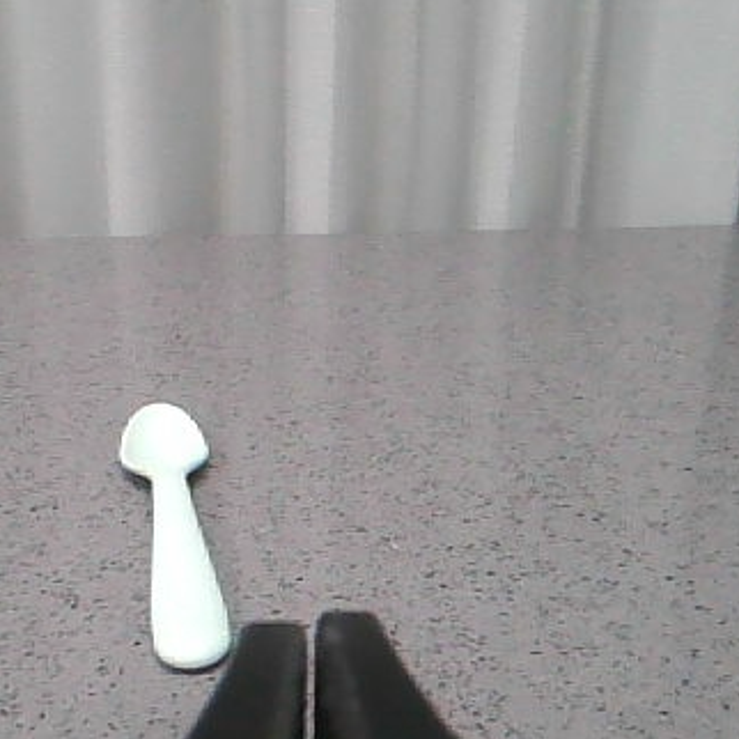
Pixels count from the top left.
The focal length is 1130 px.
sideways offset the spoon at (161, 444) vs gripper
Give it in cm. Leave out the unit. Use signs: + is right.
-4.7

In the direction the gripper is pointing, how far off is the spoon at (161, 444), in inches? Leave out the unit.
11.4

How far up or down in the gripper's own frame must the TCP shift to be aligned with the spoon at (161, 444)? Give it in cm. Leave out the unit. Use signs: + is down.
9.8

